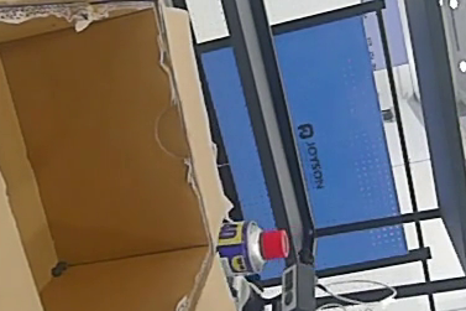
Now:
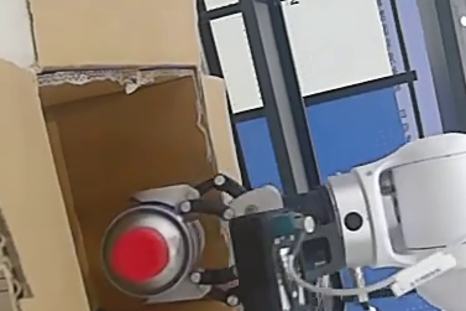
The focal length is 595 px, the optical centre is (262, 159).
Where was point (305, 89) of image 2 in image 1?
[273, 18]
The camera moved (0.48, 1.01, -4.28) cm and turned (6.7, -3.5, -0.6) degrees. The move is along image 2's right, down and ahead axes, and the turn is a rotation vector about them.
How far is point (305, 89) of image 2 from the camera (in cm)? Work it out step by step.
Match in image 1: (273, 18)
Lens distortion: small
Without the rotation = (273, 18) rotated by (-6.7, 3.5, 0.6) degrees = (310, 90)
Shift in x = 310 - 305 = 5 px, too small to triangulate
Depth by eye ≈ 325.3 cm
